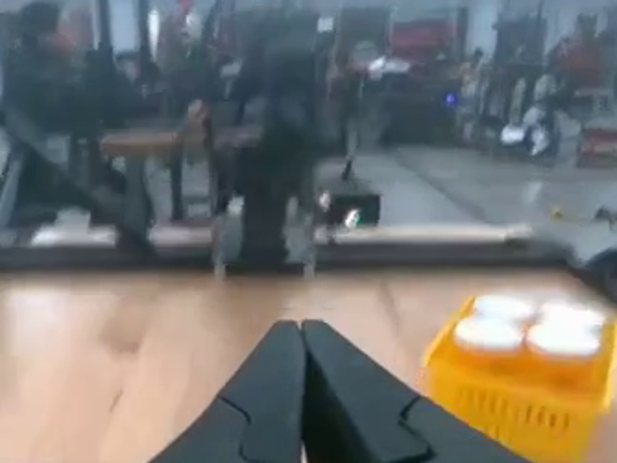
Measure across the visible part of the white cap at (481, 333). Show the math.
Real span: about 4.3 cm
Edge pixels: (455, 330), (521, 338)
Span in the image = sqrt((521 - 455)^2 + (338 - 330)^2) = 66 px
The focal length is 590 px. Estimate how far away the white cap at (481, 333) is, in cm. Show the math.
Depth = focal length * real span / span in the image = 590 * 4.3 / 66 = 38.4 cm
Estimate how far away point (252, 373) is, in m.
0.080
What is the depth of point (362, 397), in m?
0.073
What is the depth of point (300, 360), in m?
0.084
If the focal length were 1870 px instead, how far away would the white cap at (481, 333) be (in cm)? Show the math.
Depth = focal length * real span / span in the image = 1870 * 4.3 / 66 = 121.8 cm
